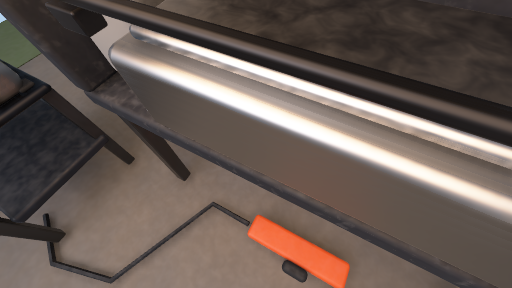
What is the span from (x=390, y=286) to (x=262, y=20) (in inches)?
52.34

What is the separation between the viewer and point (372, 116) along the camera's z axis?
0.910ft

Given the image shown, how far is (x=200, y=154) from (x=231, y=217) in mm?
741

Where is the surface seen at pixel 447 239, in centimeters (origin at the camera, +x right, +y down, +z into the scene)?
(30.2, 15.0, 32.9)

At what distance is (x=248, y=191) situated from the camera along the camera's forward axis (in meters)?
1.329

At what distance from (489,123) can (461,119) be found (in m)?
0.014

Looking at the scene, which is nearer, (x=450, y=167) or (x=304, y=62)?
(x=304, y=62)

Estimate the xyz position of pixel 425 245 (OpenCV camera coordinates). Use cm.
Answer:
(31.0, 18.5, 38.1)

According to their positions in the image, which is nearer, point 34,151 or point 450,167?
point 450,167

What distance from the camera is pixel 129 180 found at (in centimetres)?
140.1

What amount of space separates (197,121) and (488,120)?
417 mm

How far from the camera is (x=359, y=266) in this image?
109.6cm

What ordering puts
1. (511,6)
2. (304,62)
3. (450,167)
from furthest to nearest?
(511,6) > (450,167) > (304,62)

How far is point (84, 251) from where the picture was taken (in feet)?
3.893

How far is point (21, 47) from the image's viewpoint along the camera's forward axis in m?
2.239

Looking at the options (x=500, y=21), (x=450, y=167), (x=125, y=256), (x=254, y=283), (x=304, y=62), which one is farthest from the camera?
(x=125, y=256)

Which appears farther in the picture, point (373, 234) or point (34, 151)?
point (34, 151)

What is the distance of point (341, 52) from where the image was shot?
32.8 cm

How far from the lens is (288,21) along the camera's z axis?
378 mm

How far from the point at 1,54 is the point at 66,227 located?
90.35 inches

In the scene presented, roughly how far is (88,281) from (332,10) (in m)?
1.597

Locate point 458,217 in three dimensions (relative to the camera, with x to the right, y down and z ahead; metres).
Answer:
(0.266, 0.096, 0.274)

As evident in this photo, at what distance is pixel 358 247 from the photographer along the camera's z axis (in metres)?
1.142
